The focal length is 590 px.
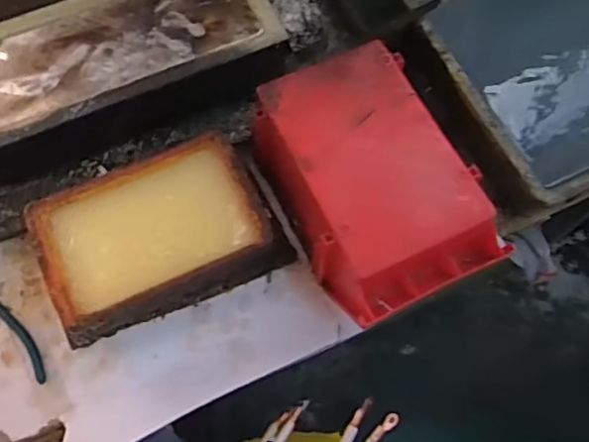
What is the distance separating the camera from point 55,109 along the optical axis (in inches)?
22.44

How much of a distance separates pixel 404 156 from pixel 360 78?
0.089 m

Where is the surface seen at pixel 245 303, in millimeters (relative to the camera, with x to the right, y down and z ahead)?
(-49, 83, 589)

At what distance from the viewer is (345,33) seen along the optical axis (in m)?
0.727

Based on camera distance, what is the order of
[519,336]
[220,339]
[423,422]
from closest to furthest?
[220,339]
[423,422]
[519,336]

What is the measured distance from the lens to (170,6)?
622 mm

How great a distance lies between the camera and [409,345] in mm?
1440

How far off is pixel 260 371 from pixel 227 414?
821 mm

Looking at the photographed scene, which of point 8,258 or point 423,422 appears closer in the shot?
point 8,258

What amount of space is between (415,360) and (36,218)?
1108mm

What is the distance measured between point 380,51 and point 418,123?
3.42 inches

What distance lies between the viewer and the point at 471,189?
505 mm

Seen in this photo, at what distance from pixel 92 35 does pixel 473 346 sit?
4.869ft

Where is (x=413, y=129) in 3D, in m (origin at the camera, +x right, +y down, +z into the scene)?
(0.109, -0.083, 0.536)

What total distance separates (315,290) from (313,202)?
0.114m

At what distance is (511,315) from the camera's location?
161.3 cm

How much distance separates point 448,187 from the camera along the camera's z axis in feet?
1.677

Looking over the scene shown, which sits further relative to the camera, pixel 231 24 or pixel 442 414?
pixel 442 414

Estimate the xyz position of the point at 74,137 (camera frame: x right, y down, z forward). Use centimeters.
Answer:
(-23.8, -9.1, 63.9)

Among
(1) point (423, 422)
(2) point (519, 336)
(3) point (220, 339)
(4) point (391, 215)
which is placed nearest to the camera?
(4) point (391, 215)

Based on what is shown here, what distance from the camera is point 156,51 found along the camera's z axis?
1.967 ft

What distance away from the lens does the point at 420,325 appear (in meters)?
1.457

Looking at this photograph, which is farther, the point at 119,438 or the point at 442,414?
the point at 442,414
